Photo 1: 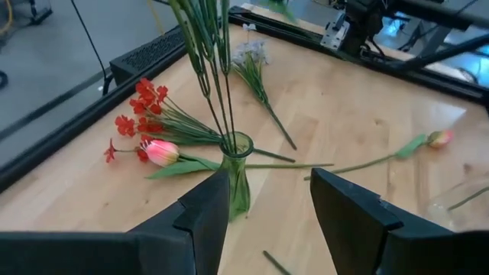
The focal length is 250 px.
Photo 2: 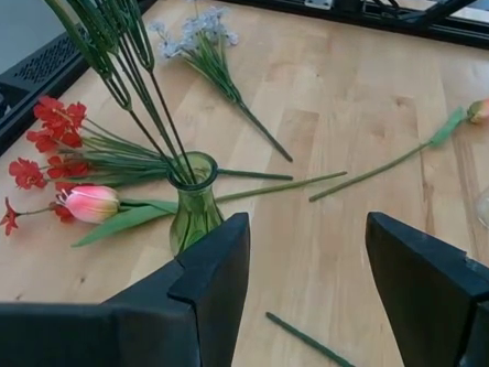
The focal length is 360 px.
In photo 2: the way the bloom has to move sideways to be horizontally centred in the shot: right.
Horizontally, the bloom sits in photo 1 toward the right.
